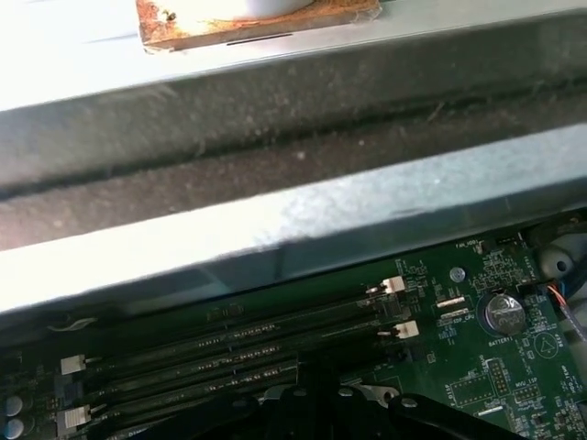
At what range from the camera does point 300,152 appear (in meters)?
0.036

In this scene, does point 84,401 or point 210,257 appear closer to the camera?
point 210,257

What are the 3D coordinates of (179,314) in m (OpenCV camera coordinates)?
(-0.055, 0.043, 0.174)

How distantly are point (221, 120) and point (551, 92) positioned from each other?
0.035m

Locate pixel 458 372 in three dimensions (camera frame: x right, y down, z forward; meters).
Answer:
(0.080, 0.072, 0.174)

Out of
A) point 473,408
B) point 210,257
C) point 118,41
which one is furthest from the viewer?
point 118,41

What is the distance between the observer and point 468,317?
18.1 cm

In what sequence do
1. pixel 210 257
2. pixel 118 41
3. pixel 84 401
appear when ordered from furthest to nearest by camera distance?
pixel 118 41 > pixel 84 401 > pixel 210 257

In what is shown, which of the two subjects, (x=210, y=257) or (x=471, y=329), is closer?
(x=210, y=257)

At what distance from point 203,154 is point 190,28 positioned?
0.235 meters

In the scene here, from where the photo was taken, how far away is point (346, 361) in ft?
0.549

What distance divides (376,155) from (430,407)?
0.284 ft

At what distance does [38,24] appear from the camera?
23.5 cm

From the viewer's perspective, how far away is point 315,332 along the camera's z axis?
0.567 ft

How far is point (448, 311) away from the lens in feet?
0.596

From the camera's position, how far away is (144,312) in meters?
0.174

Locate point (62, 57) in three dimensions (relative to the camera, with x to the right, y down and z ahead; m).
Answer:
(-0.148, -0.107, 0.230)

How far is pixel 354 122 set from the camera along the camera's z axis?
0.119ft

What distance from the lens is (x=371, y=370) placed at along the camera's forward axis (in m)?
0.170

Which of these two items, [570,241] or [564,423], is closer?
[564,423]

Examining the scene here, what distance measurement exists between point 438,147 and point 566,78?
0.017 m

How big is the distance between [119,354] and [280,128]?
0.549 ft
